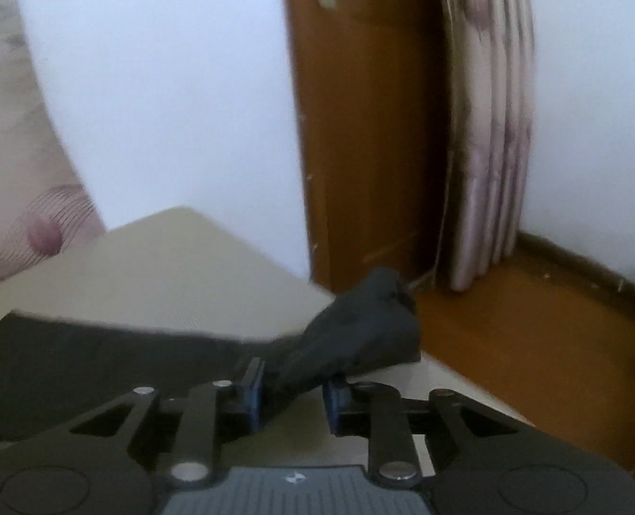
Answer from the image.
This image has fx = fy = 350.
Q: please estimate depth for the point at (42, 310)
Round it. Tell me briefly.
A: The point at (42, 310) sits 12 inches from the camera.
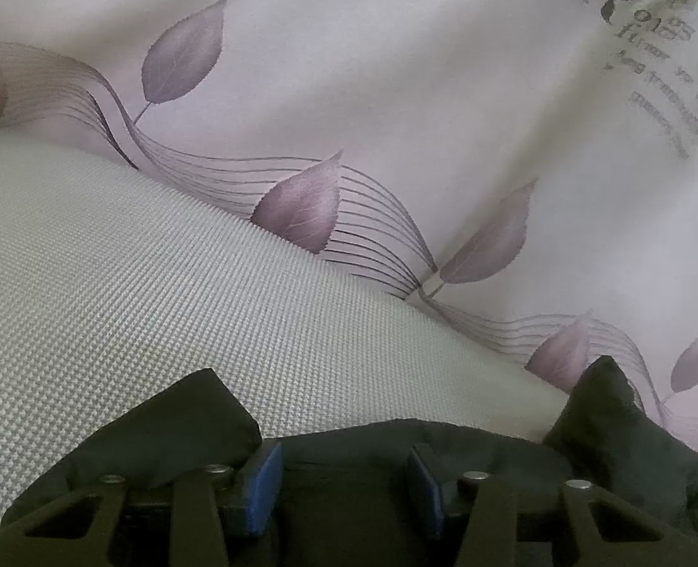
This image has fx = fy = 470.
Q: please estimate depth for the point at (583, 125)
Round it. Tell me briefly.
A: The point at (583, 125) sits 10 inches from the camera.
